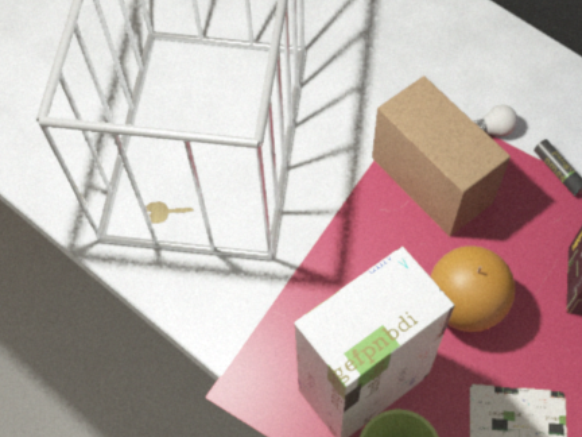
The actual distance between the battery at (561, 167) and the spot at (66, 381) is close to 931 mm.
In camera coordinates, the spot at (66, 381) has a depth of 1437 mm.
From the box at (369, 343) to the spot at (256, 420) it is 193 mm.
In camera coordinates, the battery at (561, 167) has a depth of 849 mm.
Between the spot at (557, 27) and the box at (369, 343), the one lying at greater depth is the spot at (557, 27).
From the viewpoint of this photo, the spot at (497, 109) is 867 mm away.
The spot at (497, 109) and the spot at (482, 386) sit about 286 mm from each other.
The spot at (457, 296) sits 736 mm from the camera.
